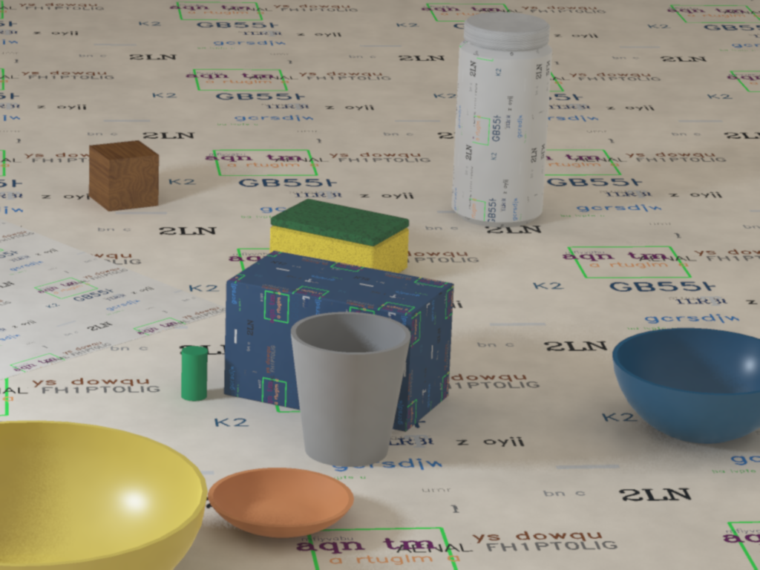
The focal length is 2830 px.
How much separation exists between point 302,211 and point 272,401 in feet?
0.92

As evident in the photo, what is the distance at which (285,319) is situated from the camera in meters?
1.78

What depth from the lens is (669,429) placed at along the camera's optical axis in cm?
175.2

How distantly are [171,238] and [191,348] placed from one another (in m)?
0.31

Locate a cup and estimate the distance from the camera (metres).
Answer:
(348,384), 1.684 metres

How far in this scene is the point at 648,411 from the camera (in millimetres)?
1749

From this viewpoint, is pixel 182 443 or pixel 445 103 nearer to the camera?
pixel 182 443

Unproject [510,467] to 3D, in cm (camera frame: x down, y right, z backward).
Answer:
(11.1, 8.0, -172.0)

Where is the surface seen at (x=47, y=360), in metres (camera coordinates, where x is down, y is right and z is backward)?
(0.049, -0.218, -1.857)

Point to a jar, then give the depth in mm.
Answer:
[502,119], 2119 mm

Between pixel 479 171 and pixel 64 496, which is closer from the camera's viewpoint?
pixel 64 496

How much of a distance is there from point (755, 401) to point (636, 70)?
0.91m

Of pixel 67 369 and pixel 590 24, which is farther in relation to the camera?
pixel 590 24

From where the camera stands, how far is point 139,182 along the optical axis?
215.7cm

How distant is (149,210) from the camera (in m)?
2.16

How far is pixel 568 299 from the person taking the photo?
6.586 ft

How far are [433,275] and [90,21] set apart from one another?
76.1 centimetres

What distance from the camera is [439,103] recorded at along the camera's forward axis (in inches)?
97.28

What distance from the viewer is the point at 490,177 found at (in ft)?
7.01
